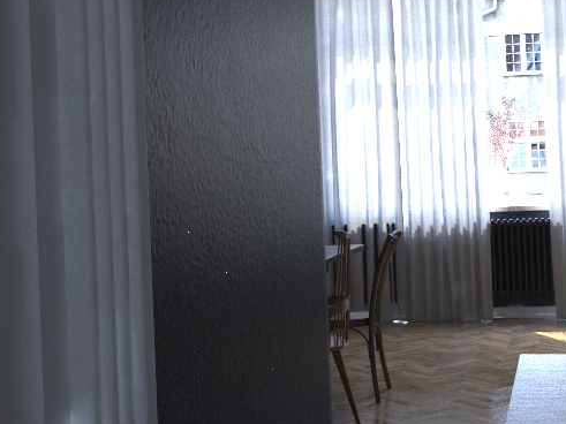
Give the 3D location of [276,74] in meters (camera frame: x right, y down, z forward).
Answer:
(-0.01, -0.26, 1.91)

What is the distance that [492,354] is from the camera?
609cm

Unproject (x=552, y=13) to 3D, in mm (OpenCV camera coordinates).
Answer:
(1963, -1448, 7274)

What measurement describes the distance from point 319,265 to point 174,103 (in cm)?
86

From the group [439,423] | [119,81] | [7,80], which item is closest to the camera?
[7,80]

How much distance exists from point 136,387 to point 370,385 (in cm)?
435

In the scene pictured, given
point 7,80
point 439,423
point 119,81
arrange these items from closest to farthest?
point 7,80, point 119,81, point 439,423

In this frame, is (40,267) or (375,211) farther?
(375,211)

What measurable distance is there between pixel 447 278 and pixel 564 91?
1.61 metres

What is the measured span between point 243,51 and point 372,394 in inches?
144

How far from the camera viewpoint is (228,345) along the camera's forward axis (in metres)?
1.60

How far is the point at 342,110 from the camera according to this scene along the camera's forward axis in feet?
25.4

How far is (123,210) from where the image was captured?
111cm

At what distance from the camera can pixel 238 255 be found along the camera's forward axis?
5.43 ft

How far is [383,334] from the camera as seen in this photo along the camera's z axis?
7087mm

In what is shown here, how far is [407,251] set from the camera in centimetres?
763

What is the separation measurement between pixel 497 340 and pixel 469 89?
1.96m

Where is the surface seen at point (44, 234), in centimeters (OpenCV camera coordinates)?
(-24, 2, 106)

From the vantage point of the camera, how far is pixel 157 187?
1.34 m

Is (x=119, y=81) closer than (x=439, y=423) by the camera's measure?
Yes

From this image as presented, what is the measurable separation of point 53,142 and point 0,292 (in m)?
0.17

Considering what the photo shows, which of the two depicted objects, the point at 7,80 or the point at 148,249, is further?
the point at 148,249

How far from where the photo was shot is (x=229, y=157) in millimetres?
1631
